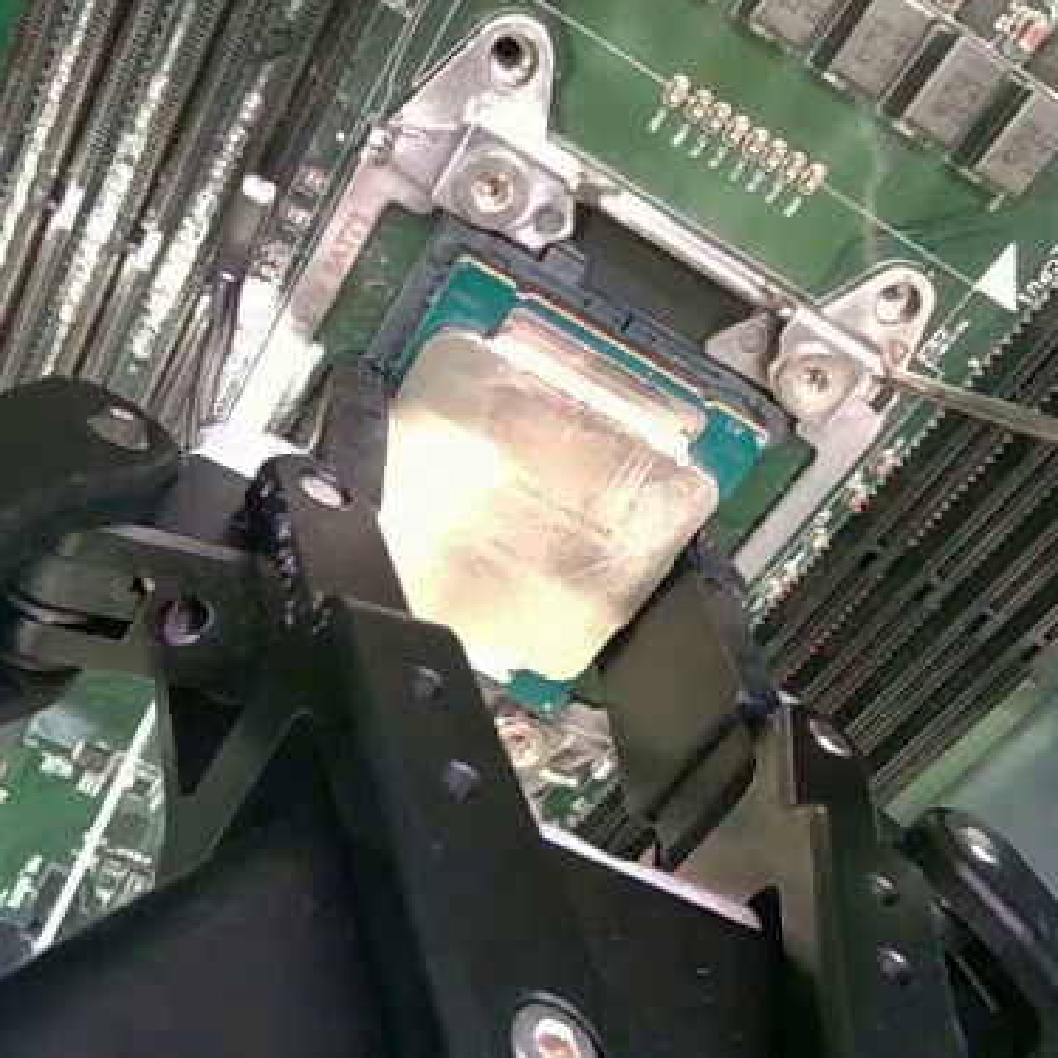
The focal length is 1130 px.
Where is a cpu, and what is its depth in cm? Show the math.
Position in the image: (543, 481)
Edges: (381, 337), (668, 570)
Size in pixels = √((668 − 381)² + (570 − 337)²) = 370 px
True size ≈ 4.7 cm
Distance from the camera = focal length × true size ÷ size in pixels = 1130 × 4.7 ÷ 370 = 14.4 cm
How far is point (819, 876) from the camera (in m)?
0.093
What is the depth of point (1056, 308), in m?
0.139
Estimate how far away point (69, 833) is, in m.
0.197
